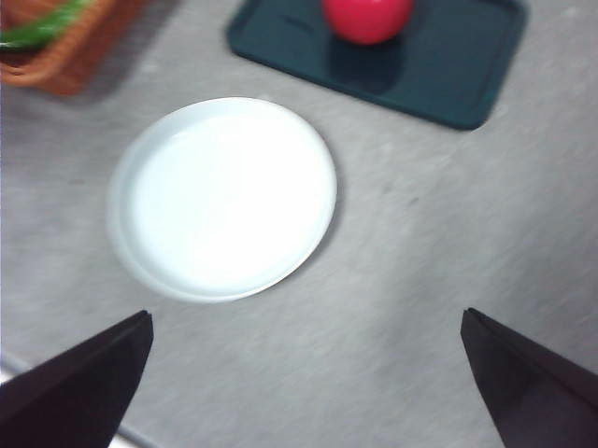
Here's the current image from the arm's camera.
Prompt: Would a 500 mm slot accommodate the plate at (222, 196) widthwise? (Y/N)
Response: Y

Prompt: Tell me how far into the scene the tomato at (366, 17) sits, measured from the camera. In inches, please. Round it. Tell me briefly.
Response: From the viewpoint of this photo, the tomato at (366, 17) is 14 in away.

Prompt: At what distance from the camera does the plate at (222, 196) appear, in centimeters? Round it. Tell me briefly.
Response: The plate at (222, 196) has a depth from the camera of 36 cm.

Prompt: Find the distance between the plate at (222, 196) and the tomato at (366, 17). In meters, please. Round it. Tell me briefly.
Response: The 3D distance between the plate at (222, 196) and the tomato at (366, 17) comes to 0.20 m.

